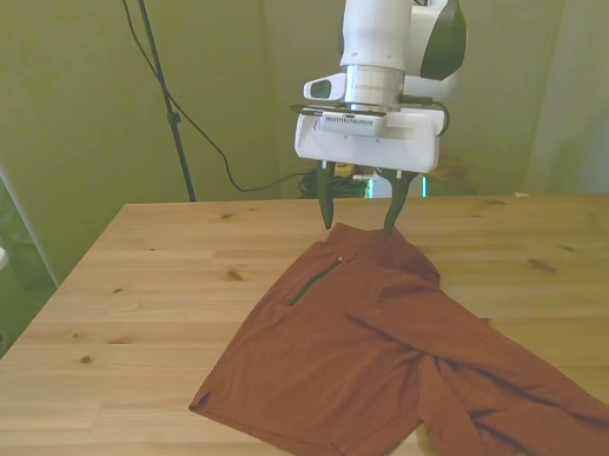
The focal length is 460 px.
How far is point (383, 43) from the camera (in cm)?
56.4
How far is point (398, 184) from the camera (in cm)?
61.6
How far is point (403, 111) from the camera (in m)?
0.588
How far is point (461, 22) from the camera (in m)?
0.628
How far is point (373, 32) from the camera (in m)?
0.559
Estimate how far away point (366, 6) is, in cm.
55.4
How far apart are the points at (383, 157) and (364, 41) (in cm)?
14.4
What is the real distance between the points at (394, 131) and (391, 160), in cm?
3.8
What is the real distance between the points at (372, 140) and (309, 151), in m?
0.095
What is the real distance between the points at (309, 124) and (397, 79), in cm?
13.5
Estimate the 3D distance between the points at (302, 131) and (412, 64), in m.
0.183
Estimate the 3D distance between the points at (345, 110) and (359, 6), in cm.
12.6
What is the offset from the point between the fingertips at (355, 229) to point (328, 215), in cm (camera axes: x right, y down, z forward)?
-3.9, -2.0, 0.1
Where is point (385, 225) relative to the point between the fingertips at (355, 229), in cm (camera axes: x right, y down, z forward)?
4.0, -0.5, -3.1
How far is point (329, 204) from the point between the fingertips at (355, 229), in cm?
5.2
